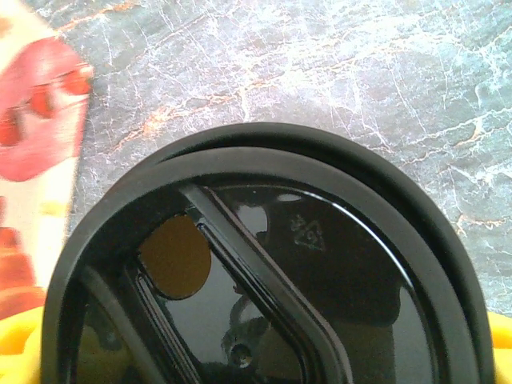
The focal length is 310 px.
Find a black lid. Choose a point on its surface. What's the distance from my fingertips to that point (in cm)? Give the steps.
Where the fingertips would meet: at (260, 307), depth ≈ 9.3 cm
Black lid: at (333, 275), depth ≈ 6.6 cm
Forward = object depth − fingertip depth = 6.6 − 9.3 = -2.7 cm
Right of the fingertips ≈ 1.5 cm
Down from the fingertips ≈ -1.7 cm
Total distance = √(forward² + right² + down²) = √((-2.7)² + 1.5² + (-1.7)²) = 3.5 cm
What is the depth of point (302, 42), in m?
0.20
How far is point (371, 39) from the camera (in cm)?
19.5
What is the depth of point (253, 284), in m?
0.07
